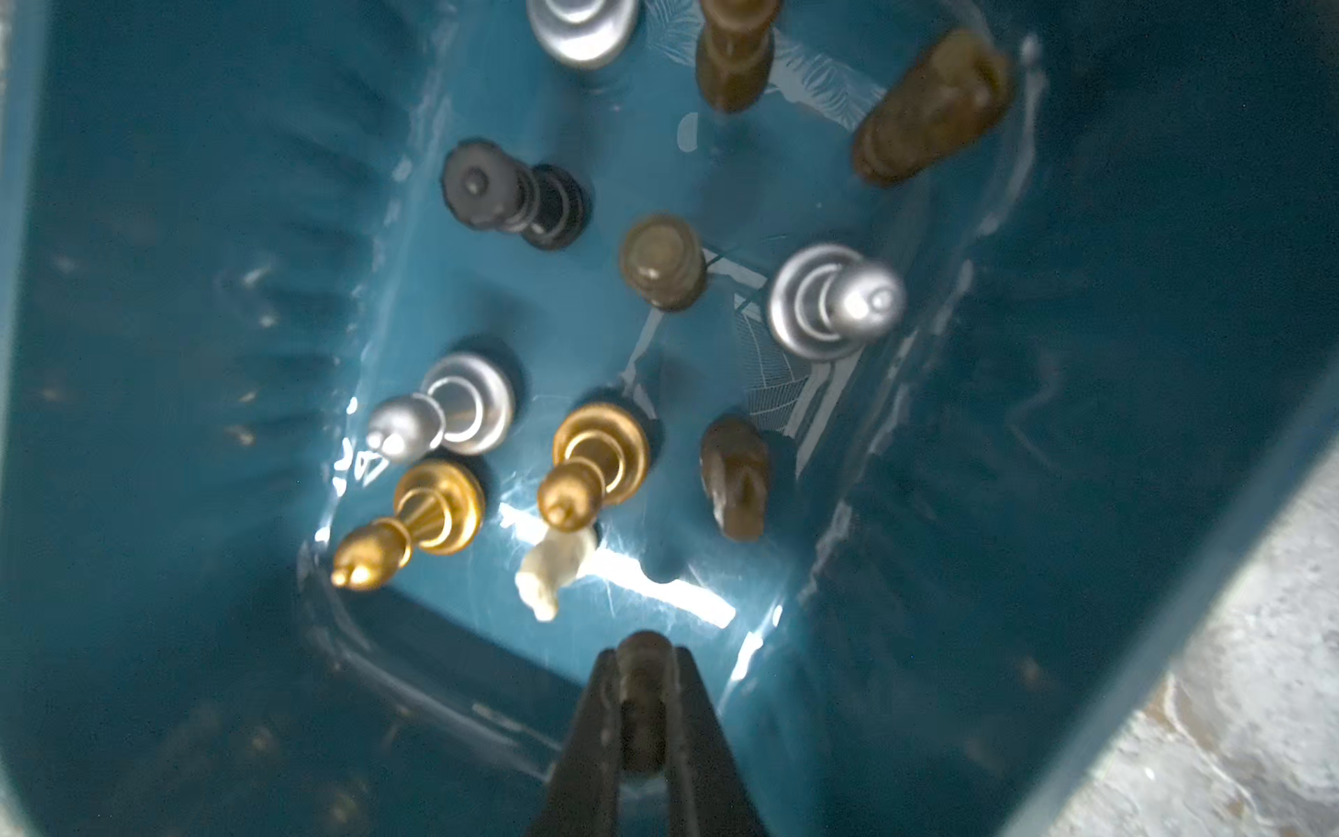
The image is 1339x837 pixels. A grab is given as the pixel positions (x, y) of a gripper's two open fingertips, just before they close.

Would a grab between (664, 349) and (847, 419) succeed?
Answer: No

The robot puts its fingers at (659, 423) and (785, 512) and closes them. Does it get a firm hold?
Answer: Yes

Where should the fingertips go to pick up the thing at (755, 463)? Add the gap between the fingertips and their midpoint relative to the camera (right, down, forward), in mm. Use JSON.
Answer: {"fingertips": [[663, 434], [794, 479]], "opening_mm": 34, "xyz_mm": [19, 11, 114]}

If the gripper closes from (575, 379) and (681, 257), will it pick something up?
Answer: No

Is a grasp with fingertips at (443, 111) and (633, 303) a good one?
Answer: No

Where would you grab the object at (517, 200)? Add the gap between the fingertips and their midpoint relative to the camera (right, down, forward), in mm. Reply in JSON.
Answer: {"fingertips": [[483, 269], [595, 154]], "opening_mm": 36, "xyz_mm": [-25, -42, 107]}

